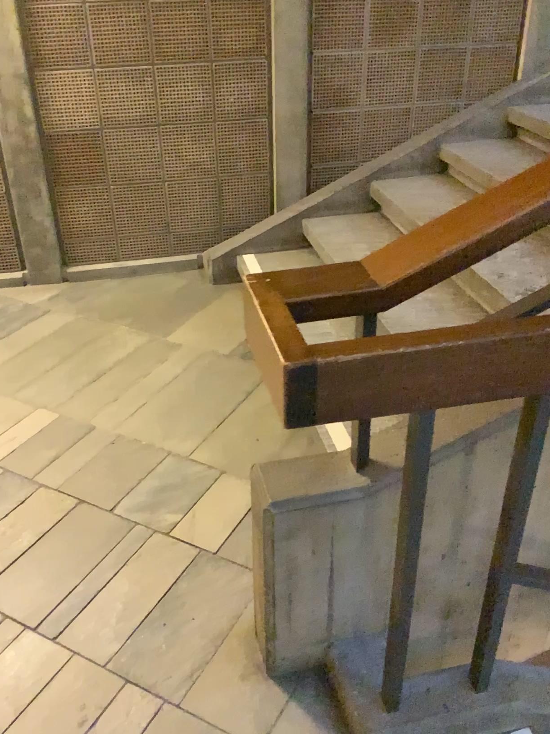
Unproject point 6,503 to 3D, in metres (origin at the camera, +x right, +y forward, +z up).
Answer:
(-0.79, 2.12, -0.40)

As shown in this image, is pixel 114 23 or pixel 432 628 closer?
pixel 432 628

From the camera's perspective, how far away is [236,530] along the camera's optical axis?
2015 mm

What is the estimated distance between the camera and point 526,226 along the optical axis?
46.8 inches

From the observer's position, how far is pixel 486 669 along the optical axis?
152 cm

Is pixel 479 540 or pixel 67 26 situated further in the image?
pixel 67 26

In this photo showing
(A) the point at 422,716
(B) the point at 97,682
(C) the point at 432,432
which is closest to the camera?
(C) the point at 432,432

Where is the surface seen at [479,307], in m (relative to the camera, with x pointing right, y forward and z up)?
(0.66, 2.32, 0.19)

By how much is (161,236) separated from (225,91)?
74cm

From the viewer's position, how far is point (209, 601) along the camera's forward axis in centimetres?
180

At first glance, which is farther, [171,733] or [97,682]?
[97,682]

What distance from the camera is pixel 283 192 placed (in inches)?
135

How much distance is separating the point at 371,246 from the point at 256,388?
88 cm

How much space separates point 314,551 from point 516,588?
1.91ft

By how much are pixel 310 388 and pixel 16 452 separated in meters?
1.59

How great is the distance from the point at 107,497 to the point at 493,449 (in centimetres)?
120

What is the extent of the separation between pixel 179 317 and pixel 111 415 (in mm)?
746

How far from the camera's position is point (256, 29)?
307 centimetres

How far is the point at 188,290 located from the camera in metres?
3.35

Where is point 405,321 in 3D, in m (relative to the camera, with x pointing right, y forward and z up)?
(0.43, 2.38, 0.15)

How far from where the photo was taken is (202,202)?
11.2ft

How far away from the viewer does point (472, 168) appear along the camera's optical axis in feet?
10.3

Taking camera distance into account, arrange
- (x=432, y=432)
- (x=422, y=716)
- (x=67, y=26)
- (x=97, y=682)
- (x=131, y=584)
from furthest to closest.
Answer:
(x=67, y=26), (x=131, y=584), (x=97, y=682), (x=422, y=716), (x=432, y=432)
